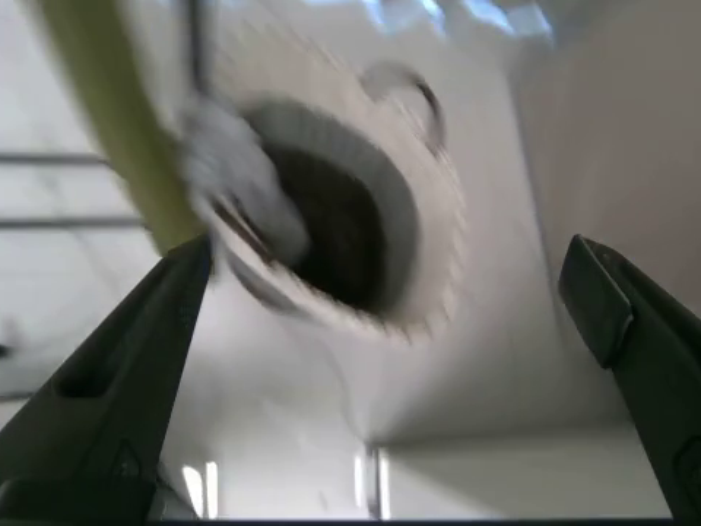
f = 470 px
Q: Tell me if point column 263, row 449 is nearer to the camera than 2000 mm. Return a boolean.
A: true
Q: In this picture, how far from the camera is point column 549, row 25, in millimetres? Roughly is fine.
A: 1499 mm
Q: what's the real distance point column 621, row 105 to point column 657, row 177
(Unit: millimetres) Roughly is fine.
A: 201 mm
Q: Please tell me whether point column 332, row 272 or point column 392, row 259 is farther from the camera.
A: point column 332, row 272
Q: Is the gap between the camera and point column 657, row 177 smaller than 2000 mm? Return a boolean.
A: true
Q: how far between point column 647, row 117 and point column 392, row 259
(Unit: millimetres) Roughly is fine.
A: 669 mm
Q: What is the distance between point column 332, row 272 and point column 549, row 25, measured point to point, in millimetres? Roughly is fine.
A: 1112 mm
